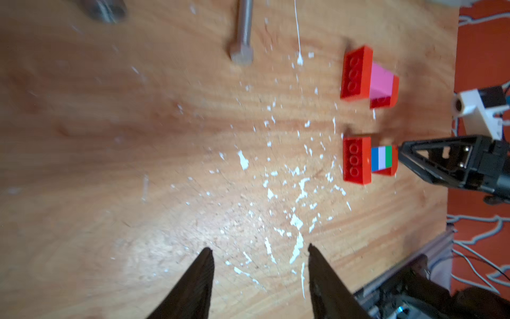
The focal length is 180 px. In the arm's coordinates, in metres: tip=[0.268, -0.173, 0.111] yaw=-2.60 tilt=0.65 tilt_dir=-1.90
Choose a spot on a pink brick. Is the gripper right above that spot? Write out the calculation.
Pink brick: pixel (381, 78)
Spot straight below the gripper: (208, 202)
Offset right in the image ≈ 0.245 m
Offset up in the image ≈ 0.143 m
Image right, in the arm's axes = (cos(yaw), sin(yaw)) = (cos(-2.60), sin(-2.60)) = (-0.857, -0.516)
Image up, in the arm's axes = (-sin(yaw), cos(yaw)) = (0.516, -0.857)
Move = offset right * image right + offset up * image up = 0.245 * (-0.857, -0.516) + 0.143 * (0.516, -0.857) = (-0.136, -0.249) m
Goal = tip + move = (0.268, -0.173) + (-0.136, -0.249) = (0.132, -0.422) m
Distance to move = sqrt((-0.136)^2 + (-0.249)^2) = 0.284 m
Lined up (within 0.02 m)? 0.284 >= 0.02, so no
